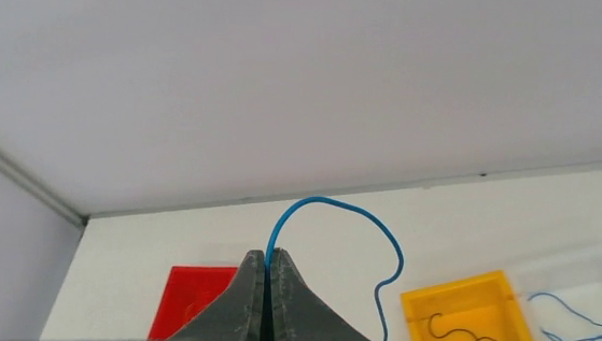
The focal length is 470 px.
Depth of pixel (548, 216) from the viewer?
[1] 1.270 meters
[2] 0.643 meters
[3] 0.326 meters
[4] 2.507 meters
=> [2]
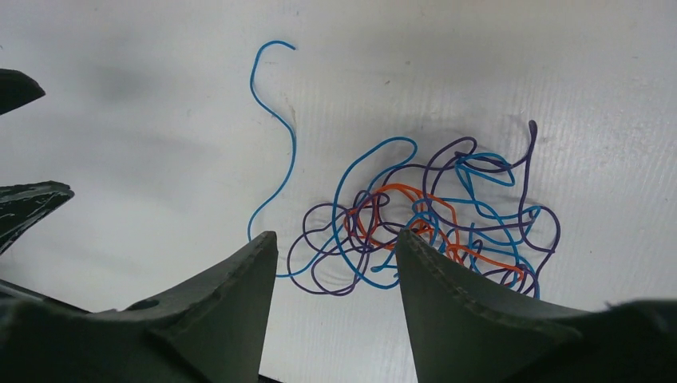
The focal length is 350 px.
Depth of pixel (92, 91) from the viewer?
[1] 0.561 meters
[2] 0.308 meters
=> [2]
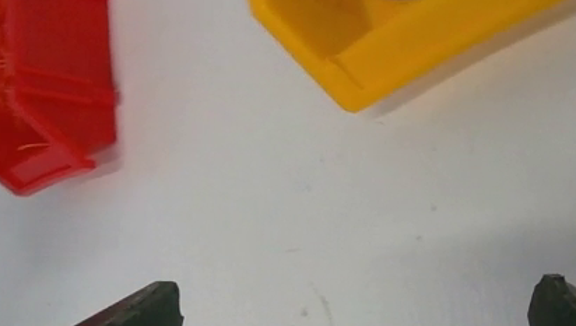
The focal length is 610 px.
Depth of pixel (87, 308) from the viewer?
[1] 0.340 meters
[2] 0.711 meters
[3] 0.492 meters
=> [3]
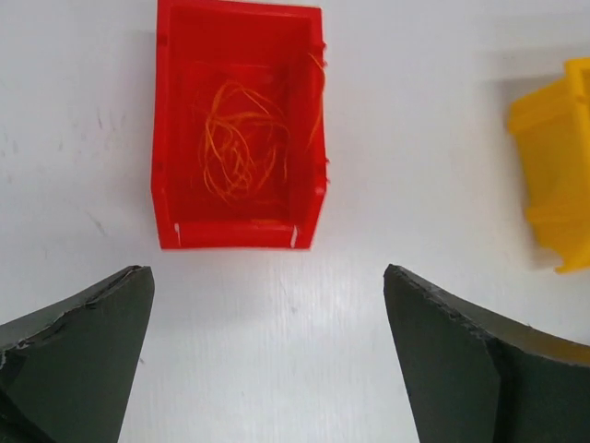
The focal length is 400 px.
Depth of pixel (288, 365) from the viewer?
[1] 0.608 meters
[2] 0.200 meters
[3] 0.349 meters
[4] 1.060 meters
=> [3]
